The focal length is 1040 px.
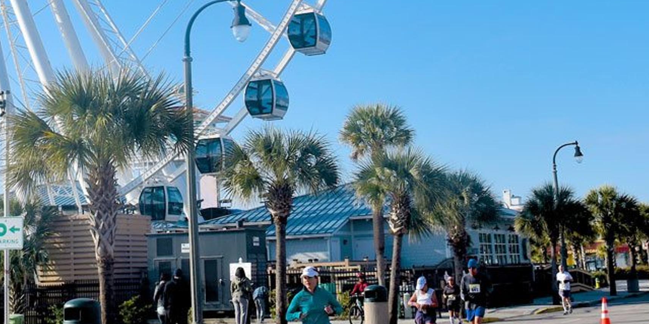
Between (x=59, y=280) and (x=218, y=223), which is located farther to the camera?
(x=218, y=223)

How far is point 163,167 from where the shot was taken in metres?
29.7

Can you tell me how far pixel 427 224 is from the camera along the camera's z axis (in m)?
40.9

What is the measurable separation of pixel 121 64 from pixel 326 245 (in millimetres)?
26849

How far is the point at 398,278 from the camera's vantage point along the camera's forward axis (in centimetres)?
3465

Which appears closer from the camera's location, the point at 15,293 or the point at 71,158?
the point at 71,158

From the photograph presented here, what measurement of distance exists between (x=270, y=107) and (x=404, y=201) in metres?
5.78

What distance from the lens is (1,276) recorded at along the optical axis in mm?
33097

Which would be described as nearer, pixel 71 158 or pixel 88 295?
pixel 71 158

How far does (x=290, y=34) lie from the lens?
2955 centimetres

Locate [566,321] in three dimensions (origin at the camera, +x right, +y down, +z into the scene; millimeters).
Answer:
(7459, 4913, 33989)

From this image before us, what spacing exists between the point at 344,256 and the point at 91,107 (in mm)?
35892

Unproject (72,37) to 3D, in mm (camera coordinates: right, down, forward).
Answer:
(-6929, -3406, 28071)

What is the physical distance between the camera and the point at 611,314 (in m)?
36.9

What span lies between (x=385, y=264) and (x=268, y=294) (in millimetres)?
4763

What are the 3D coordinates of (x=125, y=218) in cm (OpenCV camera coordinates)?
(-711, 204, 3707)

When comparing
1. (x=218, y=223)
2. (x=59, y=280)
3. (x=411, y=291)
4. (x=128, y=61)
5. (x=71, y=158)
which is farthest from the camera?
(x=218, y=223)

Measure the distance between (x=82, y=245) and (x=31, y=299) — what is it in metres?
2.58

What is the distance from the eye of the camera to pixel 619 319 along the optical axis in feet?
108

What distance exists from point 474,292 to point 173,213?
14135 mm

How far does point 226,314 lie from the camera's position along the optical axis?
38.9 metres

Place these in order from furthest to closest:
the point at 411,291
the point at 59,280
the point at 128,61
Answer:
the point at 411,291 → the point at 59,280 → the point at 128,61

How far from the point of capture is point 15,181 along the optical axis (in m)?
19.9
